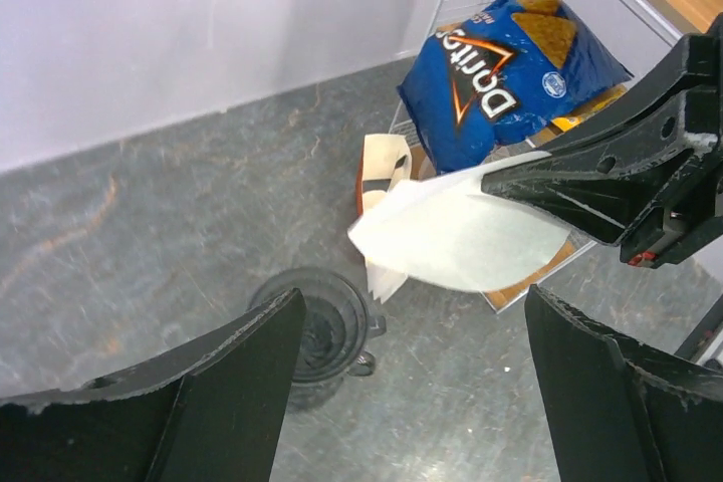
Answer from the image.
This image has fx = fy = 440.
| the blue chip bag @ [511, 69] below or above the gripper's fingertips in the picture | above |
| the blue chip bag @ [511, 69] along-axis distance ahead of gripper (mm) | 345 |
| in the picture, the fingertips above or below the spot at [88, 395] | above |
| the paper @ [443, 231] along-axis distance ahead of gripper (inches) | 2.6 |
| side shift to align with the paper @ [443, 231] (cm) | right: 1.4 |
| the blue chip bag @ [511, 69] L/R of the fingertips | right |
